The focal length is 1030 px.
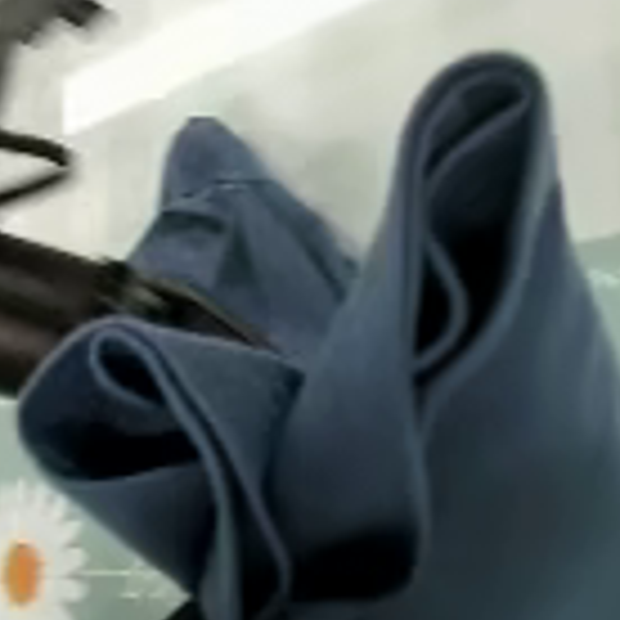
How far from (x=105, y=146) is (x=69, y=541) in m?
0.246

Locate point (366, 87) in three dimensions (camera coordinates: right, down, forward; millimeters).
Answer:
(28, -111, 532)

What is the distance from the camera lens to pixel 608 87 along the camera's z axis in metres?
0.454

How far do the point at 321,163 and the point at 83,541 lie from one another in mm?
261

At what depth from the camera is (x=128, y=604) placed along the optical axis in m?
0.566

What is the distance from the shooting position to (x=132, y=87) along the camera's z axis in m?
0.641

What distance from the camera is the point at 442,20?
512 millimetres

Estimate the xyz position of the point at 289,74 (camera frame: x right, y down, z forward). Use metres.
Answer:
(-0.011, -0.125, 0.564)

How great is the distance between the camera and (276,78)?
1.870 feet

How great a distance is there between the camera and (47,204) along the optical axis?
2.213 ft

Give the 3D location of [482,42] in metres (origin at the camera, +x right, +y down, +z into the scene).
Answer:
(0.079, -0.123, 0.496)

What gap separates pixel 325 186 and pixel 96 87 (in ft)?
0.678

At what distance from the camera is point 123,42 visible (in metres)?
0.654

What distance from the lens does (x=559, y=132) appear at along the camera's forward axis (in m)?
0.464

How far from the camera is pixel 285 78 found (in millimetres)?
566

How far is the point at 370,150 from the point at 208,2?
0.525 ft

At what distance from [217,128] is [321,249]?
11.8 centimetres

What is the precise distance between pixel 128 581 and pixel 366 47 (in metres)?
0.316
